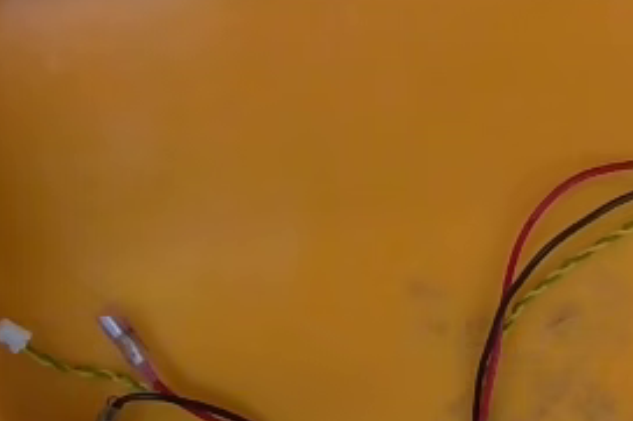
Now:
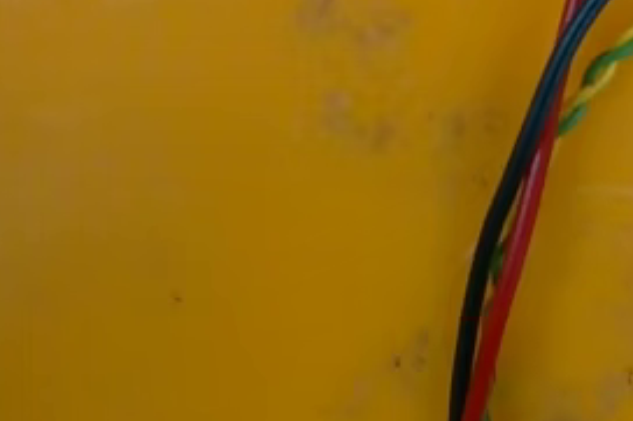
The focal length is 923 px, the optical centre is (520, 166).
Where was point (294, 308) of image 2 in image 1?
[412, 391]
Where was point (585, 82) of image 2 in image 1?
[513, 312]
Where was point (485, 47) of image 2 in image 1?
[476, 300]
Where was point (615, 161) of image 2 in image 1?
[527, 336]
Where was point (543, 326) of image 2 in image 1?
[505, 394]
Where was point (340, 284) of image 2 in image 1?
[429, 382]
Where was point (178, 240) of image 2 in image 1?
[368, 369]
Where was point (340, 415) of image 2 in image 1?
out of view
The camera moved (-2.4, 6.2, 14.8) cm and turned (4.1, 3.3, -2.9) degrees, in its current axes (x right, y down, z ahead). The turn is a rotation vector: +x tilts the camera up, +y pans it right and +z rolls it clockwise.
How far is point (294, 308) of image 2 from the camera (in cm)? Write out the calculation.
Match in image 1: (412, 391)
Lens distortion: small
With the camera's turn undone = (412, 391) rotated by (-4.1, -3.3, 2.9) degrees = (342, 457)
Parallax in y = 457 − 308 = 149 px
Pixels from centre = 457 − 166 = 291 px
Depth = (focal length × move down − pixels from centre × move ahead) / parallax = (923 × 6.2 − 291 × 14.8) / 149 = (5722.6 − 4306.8) / 149 = 1415.8 / 149 = 9.5 cm
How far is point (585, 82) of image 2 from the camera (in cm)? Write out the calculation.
Match in image 1: (513, 312)
Lens distortion: small
With the camera's turn undone = (513, 312) rotated by (-4.1, -3.3, 2.9) degrees = (450, 379)
Parallax in y = 379 − 82 = 297 px
Pixels from centre = 379 − 166 = 213 px
Depth = (focal length × move down − pixels from centre × move ahead) / parallax = (923 × 6.2 − 213 × 14.8) / 297 = (5722.6 − 3152.4) / 297 = 2570.2 / 297 = 8.7 cm
